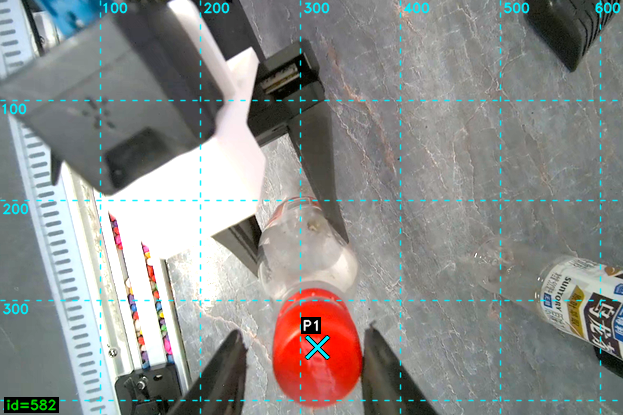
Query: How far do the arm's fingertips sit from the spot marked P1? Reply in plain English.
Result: About 1.5 cm straight-line.
